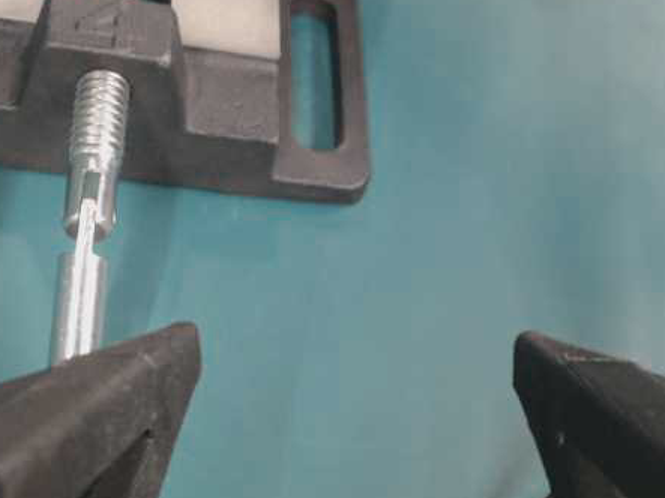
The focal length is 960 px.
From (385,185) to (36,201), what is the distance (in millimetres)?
109

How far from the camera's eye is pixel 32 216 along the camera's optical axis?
27.2 centimetres

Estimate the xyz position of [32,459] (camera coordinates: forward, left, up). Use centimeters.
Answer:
(9.8, 3.1, -2.2)

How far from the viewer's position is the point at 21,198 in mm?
275

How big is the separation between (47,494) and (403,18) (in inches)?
11.21

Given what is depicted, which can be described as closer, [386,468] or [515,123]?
[386,468]

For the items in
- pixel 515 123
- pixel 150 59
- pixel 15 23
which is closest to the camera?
pixel 150 59

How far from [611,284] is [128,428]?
0.223 metres

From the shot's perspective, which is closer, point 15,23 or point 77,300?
point 77,300

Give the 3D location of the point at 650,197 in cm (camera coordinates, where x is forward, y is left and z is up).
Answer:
(34.3, -11.4, 1.9)

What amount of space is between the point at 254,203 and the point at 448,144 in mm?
76

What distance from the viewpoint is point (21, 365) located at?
0.248m

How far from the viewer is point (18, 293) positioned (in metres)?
0.259

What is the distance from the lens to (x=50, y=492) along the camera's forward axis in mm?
103

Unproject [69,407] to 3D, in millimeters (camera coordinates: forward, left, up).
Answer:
(114, 31, -19)

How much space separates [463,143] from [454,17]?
0.062 metres

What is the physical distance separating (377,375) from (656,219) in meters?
0.129

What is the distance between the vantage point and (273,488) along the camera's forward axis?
249 millimetres

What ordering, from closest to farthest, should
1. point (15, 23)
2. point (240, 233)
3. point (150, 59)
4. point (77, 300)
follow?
1. point (77, 300)
2. point (150, 59)
3. point (15, 23)
4. point (240, 233)

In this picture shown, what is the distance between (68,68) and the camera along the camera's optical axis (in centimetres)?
24.4

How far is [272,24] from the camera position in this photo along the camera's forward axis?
296 mm

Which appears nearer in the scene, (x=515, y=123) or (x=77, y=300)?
(x=77, y=300)

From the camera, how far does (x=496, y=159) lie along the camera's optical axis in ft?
1.091
